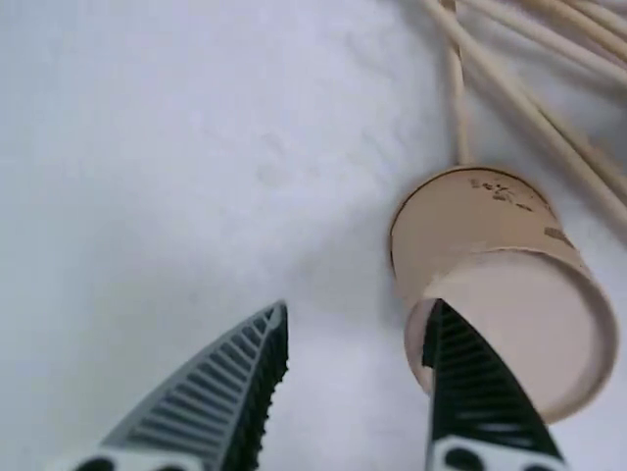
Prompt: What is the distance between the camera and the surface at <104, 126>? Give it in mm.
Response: 238 millimeters

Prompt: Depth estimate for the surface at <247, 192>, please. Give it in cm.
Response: 22.5 centimeters

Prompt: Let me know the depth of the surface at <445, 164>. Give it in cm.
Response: 20.0 centimeters

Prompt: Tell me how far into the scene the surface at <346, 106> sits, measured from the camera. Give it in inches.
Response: 8.1 inches

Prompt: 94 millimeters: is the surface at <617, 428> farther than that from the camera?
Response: yes

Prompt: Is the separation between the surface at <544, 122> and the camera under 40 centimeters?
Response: yes

